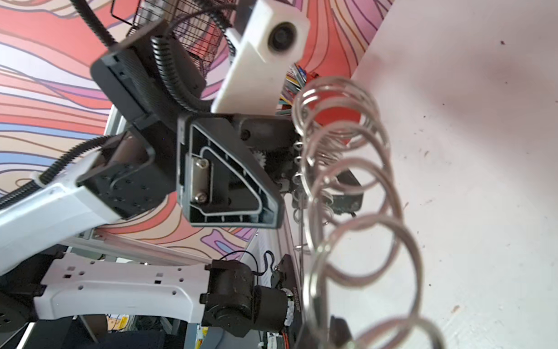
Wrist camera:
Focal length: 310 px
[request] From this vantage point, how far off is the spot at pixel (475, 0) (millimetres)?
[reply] ~353 millimetres
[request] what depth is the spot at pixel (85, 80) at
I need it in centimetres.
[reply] ~61.6 centimetres
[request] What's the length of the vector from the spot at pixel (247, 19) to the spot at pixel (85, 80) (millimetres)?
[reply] ~541 millimetres
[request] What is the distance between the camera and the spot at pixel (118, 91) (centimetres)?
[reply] ~25.6 centimetres
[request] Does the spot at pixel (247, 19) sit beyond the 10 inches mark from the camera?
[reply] No
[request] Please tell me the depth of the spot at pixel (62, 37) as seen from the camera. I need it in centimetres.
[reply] ~57.9 centimetres
